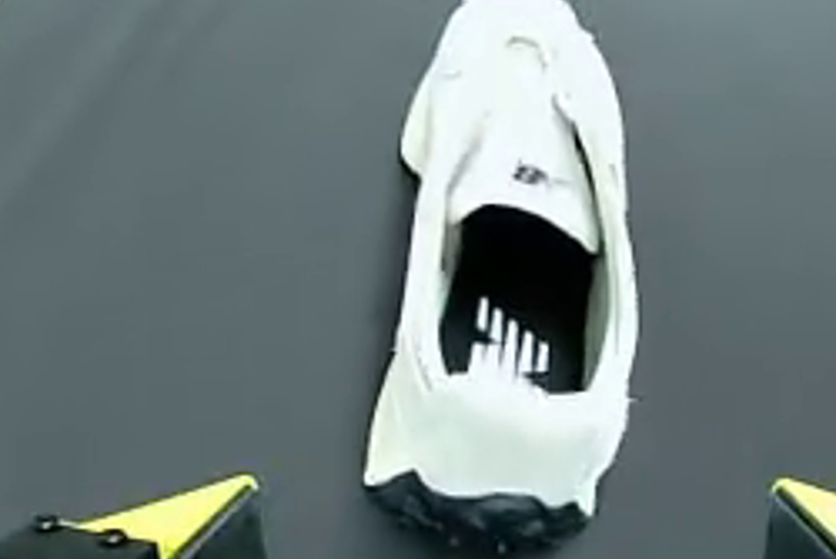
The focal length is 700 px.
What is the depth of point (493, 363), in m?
0.266
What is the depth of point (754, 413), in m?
0.315
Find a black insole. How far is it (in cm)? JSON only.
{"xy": [516, 266], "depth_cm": 29.3}
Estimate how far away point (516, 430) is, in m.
0.198
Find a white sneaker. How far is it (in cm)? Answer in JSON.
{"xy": [546, 125], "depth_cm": 27.0}
